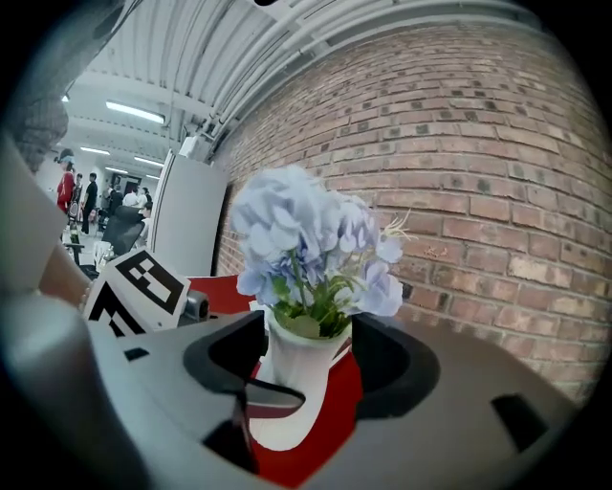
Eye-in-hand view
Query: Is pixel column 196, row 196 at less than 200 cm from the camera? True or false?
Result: True.
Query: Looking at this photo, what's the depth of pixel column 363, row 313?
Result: About 8.3 cm.
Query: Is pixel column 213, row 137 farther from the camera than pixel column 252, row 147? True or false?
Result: True.
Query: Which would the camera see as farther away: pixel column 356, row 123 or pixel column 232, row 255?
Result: Pixel column 232, row 255.
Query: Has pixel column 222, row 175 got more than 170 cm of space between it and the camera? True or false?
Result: False.
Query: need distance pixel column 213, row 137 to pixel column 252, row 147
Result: About 169.7 cm.
